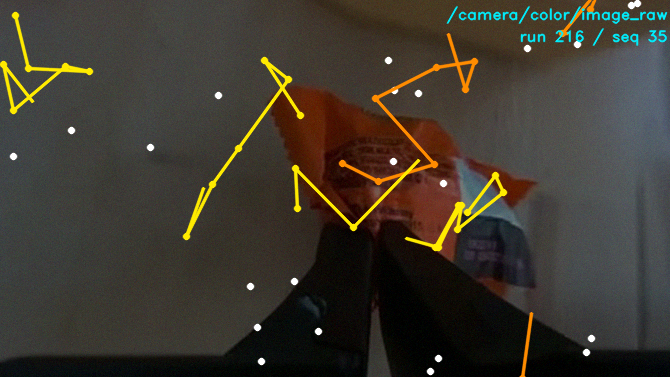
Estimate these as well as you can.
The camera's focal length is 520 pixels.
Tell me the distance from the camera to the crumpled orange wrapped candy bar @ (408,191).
111 mm.
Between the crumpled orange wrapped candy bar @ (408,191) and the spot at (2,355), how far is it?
104 mm.
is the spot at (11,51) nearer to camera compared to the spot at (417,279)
No.
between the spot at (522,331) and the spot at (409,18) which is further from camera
The spot at (409,18).
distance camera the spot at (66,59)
139 mm.
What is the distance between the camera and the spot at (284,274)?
146 mm.
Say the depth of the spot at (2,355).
125 mm.
